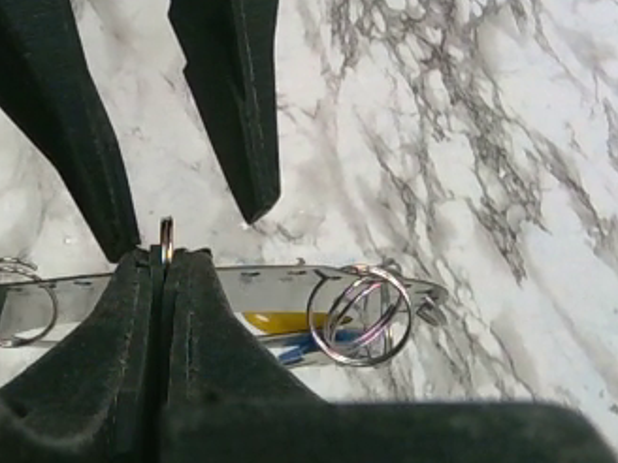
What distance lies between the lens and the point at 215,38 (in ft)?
0.54

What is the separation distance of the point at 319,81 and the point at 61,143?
1.420 ft

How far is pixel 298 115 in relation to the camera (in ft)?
1.80

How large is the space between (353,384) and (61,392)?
42.0 cm

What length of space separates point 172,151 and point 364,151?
0.15 meters

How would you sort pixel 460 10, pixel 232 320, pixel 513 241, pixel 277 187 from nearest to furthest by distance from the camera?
pixel 232 320 < pixel 277 187 < pixel 513 241 < pixel 460 10

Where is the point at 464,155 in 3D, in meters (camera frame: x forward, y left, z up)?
(0.595, -0.119, 0.061)

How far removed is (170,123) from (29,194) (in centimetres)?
11.2

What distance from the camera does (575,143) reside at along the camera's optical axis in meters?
0.65

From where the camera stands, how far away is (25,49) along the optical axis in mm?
137

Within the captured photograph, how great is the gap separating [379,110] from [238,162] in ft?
1.37

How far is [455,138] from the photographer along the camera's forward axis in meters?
0.60

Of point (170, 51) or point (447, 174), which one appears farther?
point (447, 174)

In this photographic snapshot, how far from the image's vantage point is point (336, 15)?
0.60 metres

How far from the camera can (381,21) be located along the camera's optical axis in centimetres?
61.6

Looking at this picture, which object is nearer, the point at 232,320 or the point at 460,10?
the point at 232,320

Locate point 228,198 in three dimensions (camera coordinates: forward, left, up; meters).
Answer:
(0.501, 0.055, 0.023)

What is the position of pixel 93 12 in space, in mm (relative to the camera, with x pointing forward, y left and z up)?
(515, 157, 160)

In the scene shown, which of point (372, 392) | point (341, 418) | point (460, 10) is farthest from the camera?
point (460, 10)

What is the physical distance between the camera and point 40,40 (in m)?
0.14

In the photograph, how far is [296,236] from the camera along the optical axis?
0.51 m

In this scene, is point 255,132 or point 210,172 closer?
point 255,132

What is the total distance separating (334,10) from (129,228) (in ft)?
1.57
